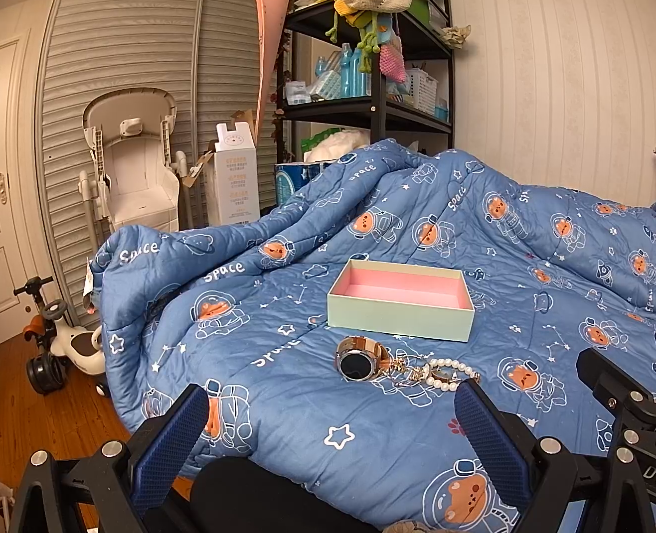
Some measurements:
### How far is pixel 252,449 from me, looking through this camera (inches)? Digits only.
10.2

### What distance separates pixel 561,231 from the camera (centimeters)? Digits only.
58.0

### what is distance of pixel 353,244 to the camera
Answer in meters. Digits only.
0.636

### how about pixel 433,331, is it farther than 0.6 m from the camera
Nope

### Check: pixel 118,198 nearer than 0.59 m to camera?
Nope

